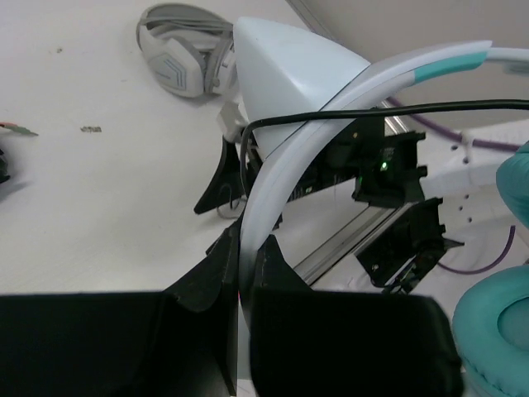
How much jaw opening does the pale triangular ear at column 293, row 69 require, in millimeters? 42 millimetres.
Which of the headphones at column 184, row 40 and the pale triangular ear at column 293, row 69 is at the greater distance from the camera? The headphones.
